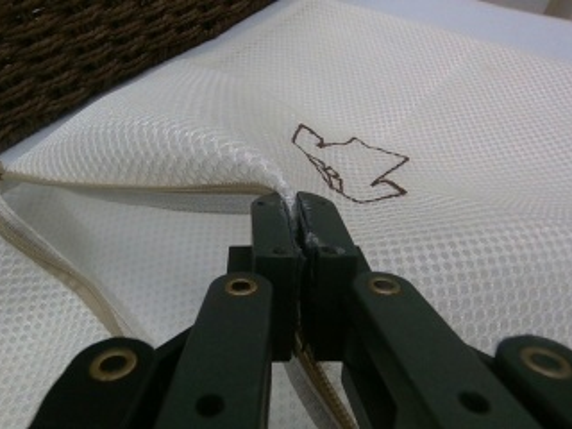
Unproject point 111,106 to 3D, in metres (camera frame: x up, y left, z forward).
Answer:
(0.050, 0.081, 0.176)

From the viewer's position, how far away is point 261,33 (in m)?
0.310

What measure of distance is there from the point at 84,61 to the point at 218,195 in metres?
0.150

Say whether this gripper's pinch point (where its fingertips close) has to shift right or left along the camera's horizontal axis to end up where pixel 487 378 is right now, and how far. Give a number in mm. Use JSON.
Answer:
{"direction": "right", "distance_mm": 24}

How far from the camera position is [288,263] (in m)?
0.082

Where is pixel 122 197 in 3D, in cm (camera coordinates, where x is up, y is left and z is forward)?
(0.8, 7.5, 17.5)

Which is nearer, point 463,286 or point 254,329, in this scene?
point 254,329

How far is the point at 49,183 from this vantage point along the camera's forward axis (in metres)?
0.166

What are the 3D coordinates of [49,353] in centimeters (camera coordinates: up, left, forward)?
(-4.7, 8.1, 12.8)

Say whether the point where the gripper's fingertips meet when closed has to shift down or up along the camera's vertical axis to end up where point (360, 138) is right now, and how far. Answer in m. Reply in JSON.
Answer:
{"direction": "up", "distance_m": 0.050}

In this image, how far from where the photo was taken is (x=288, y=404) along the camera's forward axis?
0.099 metres

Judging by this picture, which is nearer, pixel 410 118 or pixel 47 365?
pixel 47 365

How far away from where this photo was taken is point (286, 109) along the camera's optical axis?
24.0 cm

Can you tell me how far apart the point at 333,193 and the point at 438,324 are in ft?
0.435

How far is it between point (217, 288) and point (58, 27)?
220 mm

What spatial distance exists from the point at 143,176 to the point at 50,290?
0.057m

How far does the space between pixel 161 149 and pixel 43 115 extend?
0.434ft

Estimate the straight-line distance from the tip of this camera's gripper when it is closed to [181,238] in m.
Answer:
0.077

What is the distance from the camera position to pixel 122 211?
0.597 feet

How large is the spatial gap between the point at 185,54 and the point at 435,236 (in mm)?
231

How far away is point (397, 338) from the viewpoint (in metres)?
0.061

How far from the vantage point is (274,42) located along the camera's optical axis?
29.9cm

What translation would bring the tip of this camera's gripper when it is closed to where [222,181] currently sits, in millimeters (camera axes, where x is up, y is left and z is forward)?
(19, 28, 37)

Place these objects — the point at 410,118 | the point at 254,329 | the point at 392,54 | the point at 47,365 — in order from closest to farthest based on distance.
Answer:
the point at 254,329, the point at 47,365, the point at 410,118, the point at 392,54

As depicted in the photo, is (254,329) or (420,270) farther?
(420,270)

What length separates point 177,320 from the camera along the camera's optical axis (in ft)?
0.461

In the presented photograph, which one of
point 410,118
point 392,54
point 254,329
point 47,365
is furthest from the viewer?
point 392,54
